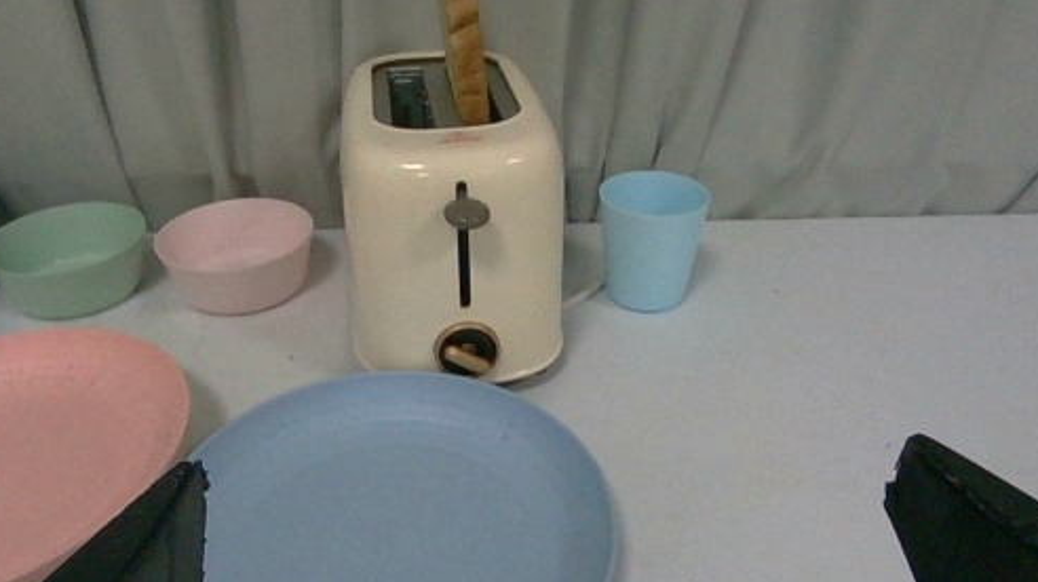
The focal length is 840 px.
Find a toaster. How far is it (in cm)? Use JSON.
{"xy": [452, 205], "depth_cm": 44.7}
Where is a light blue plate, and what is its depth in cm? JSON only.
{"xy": [410, 526], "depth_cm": 42.9}
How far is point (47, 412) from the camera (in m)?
0.517
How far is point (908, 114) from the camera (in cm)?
66.2
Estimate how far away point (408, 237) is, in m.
0.468
